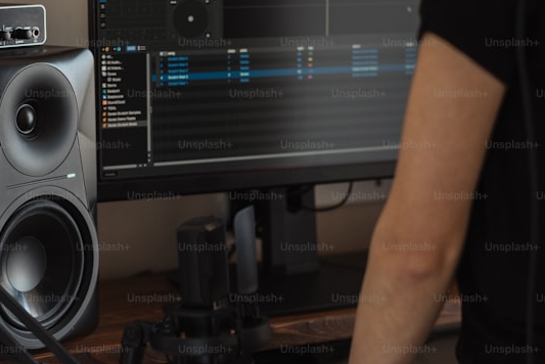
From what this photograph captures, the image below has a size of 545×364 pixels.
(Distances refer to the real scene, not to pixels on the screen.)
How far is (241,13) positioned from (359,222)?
1.72 ft

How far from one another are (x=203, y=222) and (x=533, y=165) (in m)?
0.34

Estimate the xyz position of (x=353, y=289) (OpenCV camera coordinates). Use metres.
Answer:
(0.12, 0.16, 1.66)

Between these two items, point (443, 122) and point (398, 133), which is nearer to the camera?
point (443, 122)

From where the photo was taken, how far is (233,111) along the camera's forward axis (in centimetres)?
160

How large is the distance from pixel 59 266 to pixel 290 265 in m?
0.49

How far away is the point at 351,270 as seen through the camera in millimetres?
1784

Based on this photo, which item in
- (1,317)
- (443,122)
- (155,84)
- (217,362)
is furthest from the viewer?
(155,84)

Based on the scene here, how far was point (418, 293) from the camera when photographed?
90cm

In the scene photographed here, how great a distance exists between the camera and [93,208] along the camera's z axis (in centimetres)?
135

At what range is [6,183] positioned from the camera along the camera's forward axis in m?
1.24

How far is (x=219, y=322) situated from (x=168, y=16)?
62 centimetres

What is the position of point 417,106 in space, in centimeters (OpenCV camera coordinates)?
(11, -6, 85)

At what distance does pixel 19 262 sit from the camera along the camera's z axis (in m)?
1.29

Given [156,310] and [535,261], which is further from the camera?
[156,310]

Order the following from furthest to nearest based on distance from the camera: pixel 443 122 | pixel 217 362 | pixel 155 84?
pixel 155 84, pixel 217 362, pixel 443 122

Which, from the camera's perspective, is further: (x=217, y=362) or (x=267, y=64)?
(x=267, y=64)

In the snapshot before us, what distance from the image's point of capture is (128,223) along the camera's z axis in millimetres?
1767

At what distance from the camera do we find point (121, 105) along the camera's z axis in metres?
1.52

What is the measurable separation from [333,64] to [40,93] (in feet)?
1.78

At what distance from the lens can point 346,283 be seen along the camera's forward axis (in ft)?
5.56

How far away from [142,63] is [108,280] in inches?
15.0

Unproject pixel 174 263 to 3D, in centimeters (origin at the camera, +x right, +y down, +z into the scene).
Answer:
(-16, 13, 182)
